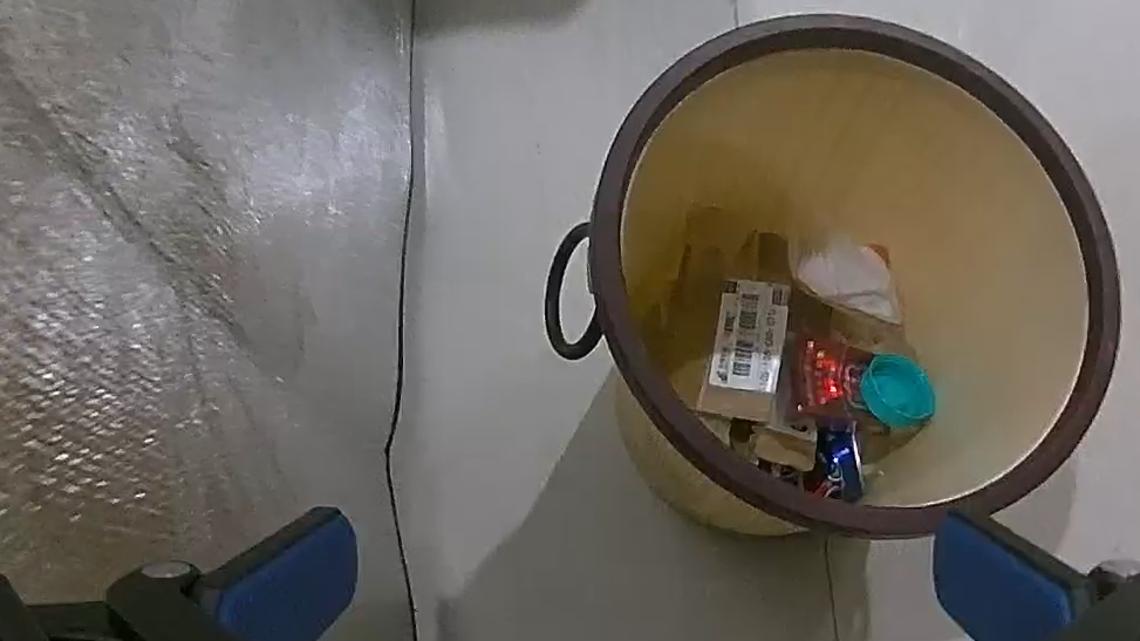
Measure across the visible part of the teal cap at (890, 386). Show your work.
Real span: about 5.2 cm
Opposite edges: (866, 365), (927, 420)
Apparent span = sqrt((927 - 866)^2 + (420 - 365)^2) = 82 px
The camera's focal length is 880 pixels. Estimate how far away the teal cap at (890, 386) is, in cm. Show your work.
Distance = focal length * real span / apparent span = 880 * 5.2 / 82 = 55.8 cm
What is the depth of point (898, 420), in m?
0.528
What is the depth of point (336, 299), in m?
0.413
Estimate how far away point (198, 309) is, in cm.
24.4
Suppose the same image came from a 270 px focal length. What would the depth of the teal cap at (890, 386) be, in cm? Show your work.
Distance = focal length * real span / apparent span = 270 * 5.2 / 82 = 17.1 cm
